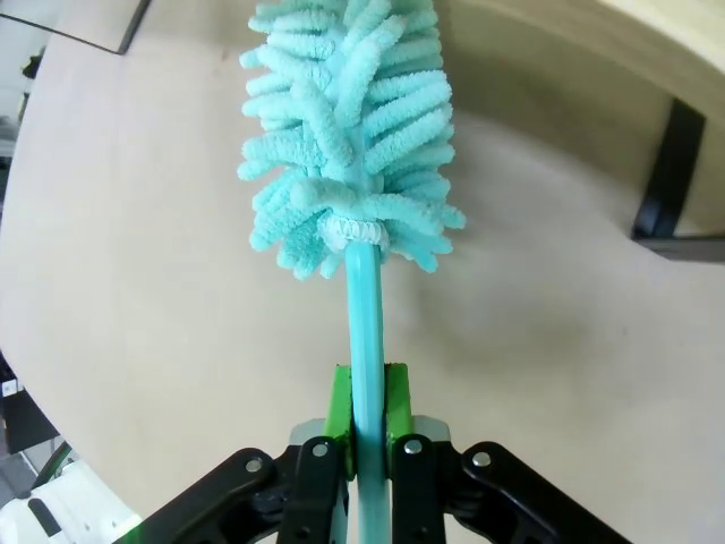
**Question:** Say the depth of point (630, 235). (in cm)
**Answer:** 17.2 centimetres.

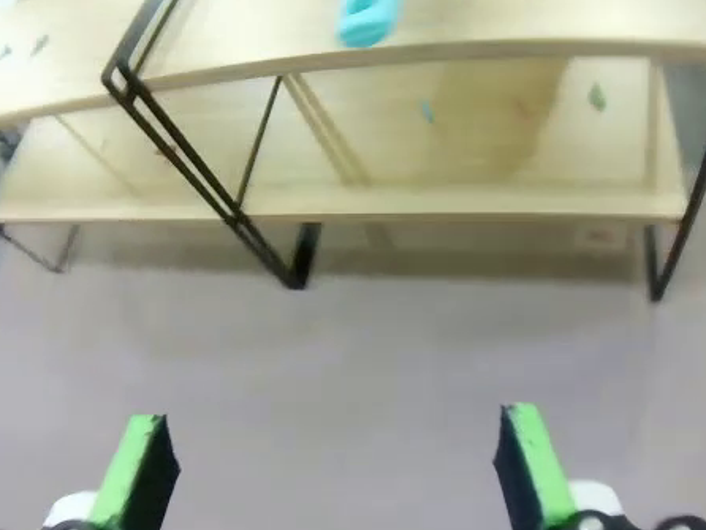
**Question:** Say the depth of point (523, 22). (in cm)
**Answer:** 29.9 centimetres.

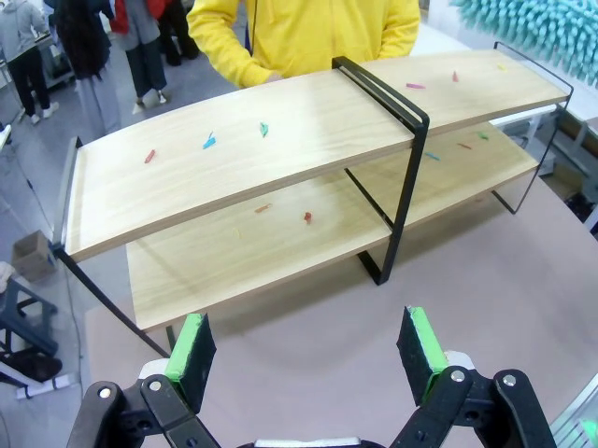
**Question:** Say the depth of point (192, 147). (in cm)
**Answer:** 37.2 centimetres.

